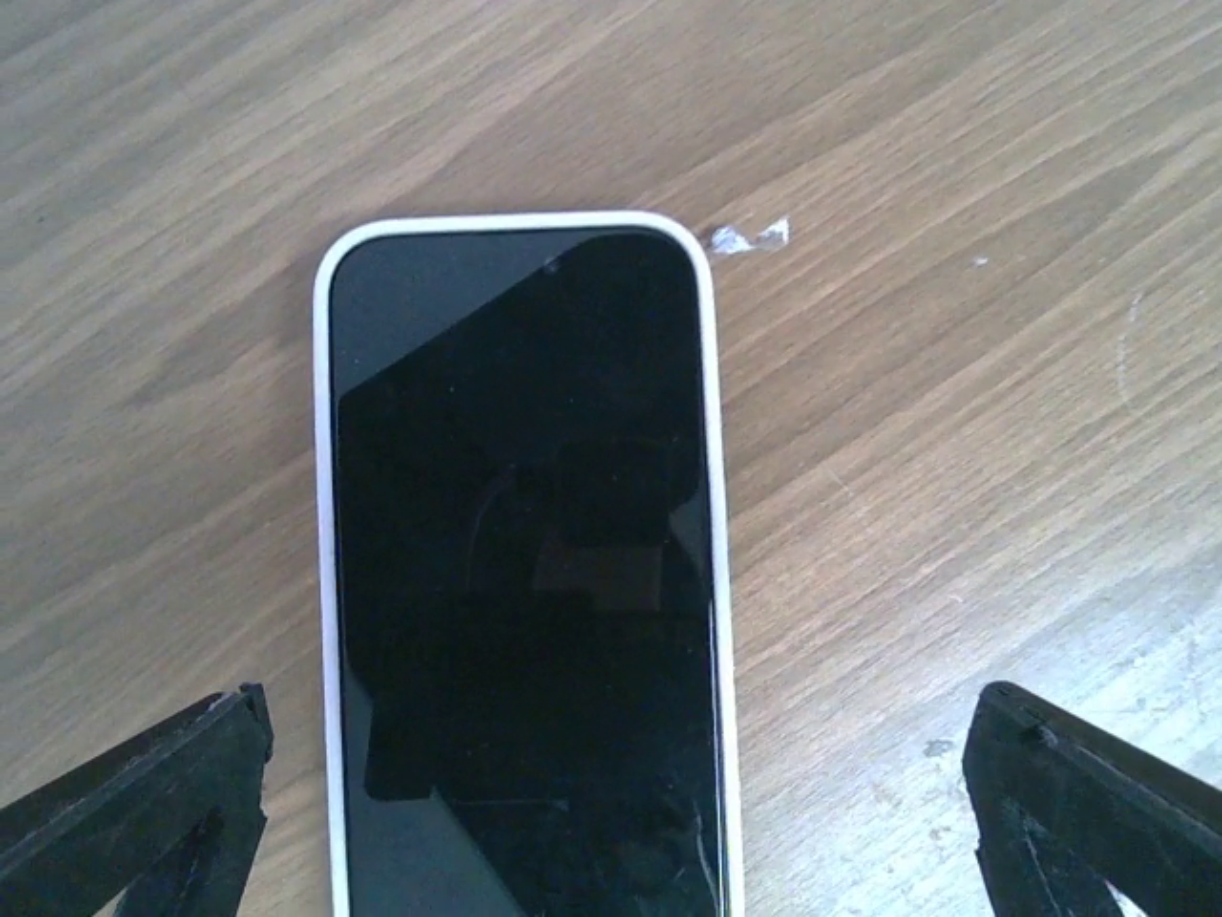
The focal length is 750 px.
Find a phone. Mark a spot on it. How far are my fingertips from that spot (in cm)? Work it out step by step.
Where the fingertips would meet: at (614, 735), depth ≈ 9.5 cm
Phone: at (531, 740), depth ≈ 14.3 cm
Forward = object depth - fingertip depth = 14.3 - 9.5 = 4.8 cm
Right of the fingertips ≈ -1.5 cm
Down from the fingertips ≈ 1.8 cm
Distance = sqrt(forward^2 + right^2 + down^2) = sqrt(4.8^2 + (-1.5)^2 + 1.8^2) = 5.3 cm
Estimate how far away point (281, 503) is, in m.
0.150
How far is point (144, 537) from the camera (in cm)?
14.9
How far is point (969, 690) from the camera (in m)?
0.153
